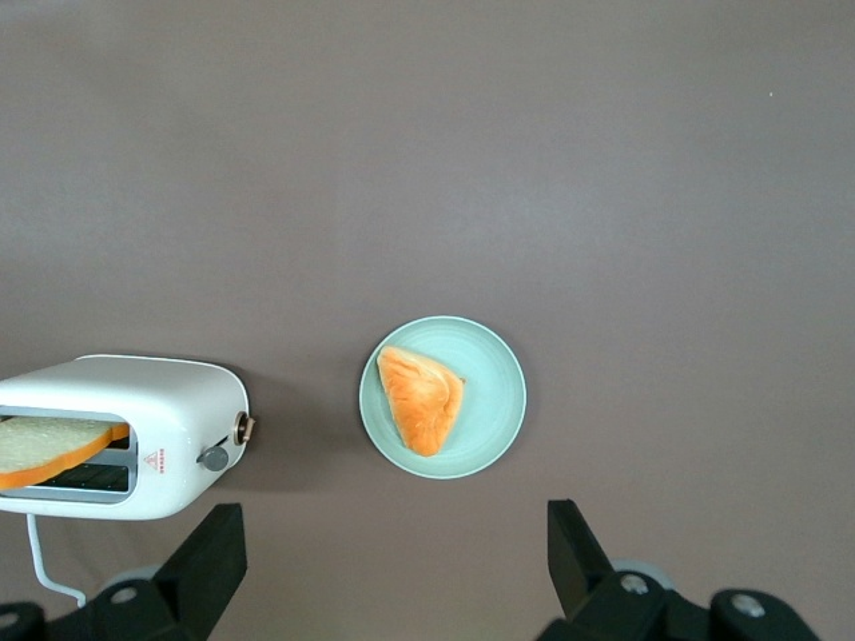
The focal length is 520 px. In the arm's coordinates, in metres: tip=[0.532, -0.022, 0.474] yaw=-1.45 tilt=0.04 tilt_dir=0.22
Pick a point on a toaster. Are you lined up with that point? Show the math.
Toaster: pixel (185, 407)
Going straight down, the gripper lands at: (429, 331)
Error right in the picture ≈ -0.236 m
Error up in the picture ≈ -0.056 m
Picture right, in the arm's axes = (cos(yaw), sin(yaw)) = (cos(-1.45), sin(-1.45)) = (0.121, -0.993)
Picture up, in the arm's axes = (-sin(yaw), cos(yaw)) = (0.993, 0.121)
Move = error right · picture right + error up · picture up = -0.236 · (0.121, -0.993) + (-0.056) · (0.993, 0.121) = (-0.084, 0.228) m
New position = tip + move = (0.532, -0.022) + (-0.084, 0.228) = (0.448, 0.206) m
Distance to move = √((-0.084)² + 0.228²) = 0.243 m
Lined up (within 0.02 m)? 0.243 ≥ 0.02, so no
